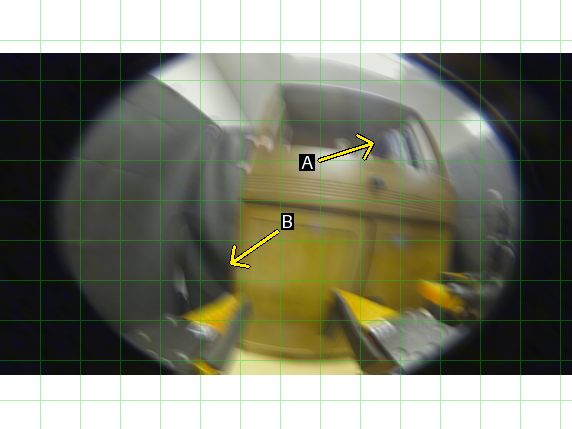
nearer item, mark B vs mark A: mark A
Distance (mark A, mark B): 1.208m
